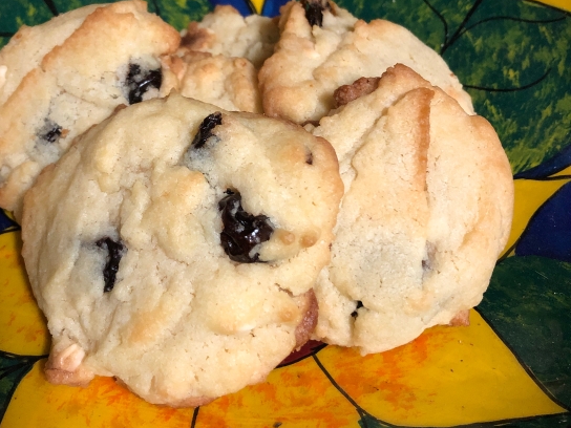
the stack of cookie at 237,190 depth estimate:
17.2 centimetres
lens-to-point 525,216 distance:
20.8 centimetres
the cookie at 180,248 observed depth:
17.1 centimetres
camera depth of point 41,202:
18.9 centimetres
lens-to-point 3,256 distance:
20.0 centimetres
